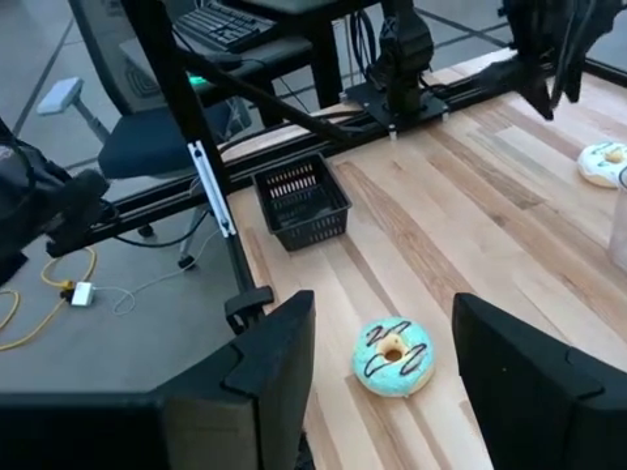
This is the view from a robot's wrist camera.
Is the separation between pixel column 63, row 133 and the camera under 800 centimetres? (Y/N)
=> Y
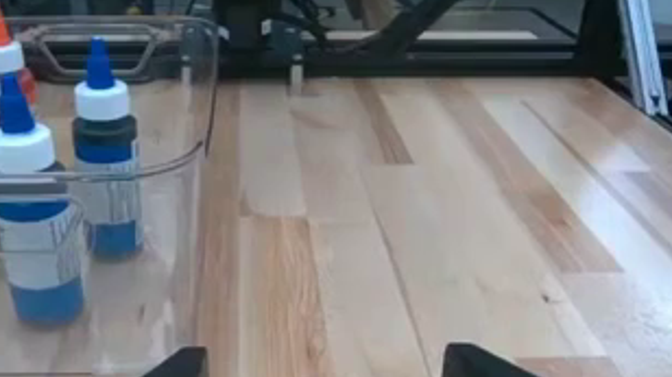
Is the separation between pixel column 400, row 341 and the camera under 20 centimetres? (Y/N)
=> N
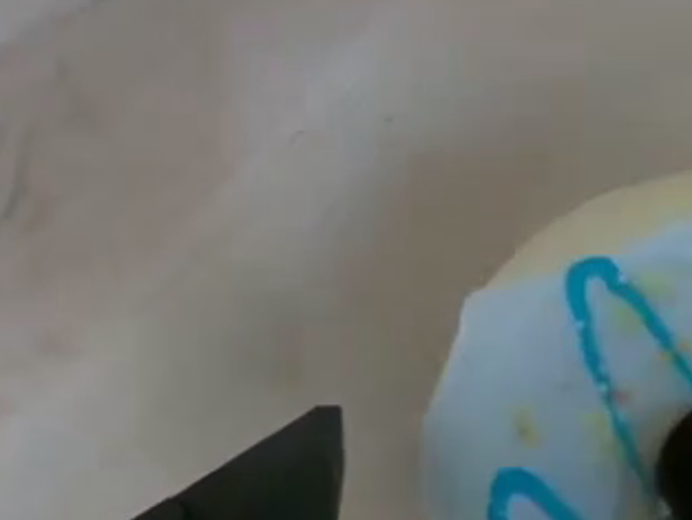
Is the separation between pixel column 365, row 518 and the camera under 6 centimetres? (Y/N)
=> N
